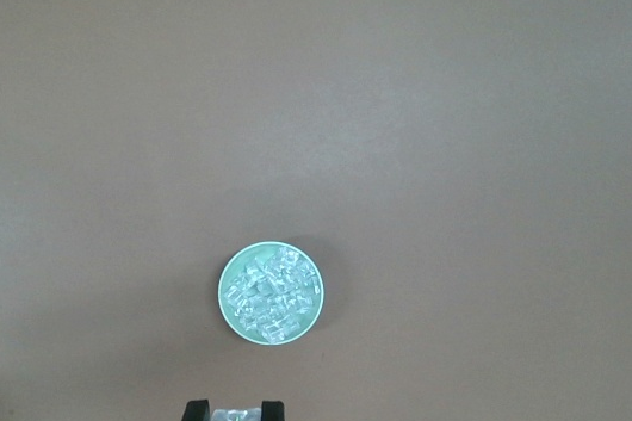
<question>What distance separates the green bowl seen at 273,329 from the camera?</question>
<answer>596 millimeters</answer>
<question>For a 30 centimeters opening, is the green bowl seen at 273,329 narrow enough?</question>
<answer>yes</answer>
